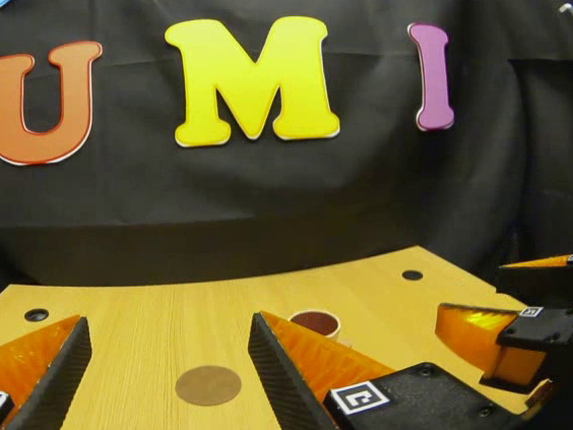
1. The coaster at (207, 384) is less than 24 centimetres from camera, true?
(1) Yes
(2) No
(2) No
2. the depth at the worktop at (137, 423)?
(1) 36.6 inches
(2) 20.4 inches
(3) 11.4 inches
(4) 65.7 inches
(3) 11.4 inches
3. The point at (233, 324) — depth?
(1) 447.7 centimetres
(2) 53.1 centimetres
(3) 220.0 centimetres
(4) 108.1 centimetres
(2) 53.1 centimetres
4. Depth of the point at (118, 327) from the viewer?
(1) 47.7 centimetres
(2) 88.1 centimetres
(1) 47.7 centimetres
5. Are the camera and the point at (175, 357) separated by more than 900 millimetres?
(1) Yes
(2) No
(2) No
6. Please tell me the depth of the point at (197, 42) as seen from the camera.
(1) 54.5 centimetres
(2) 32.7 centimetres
(1) 54.5 centimetres
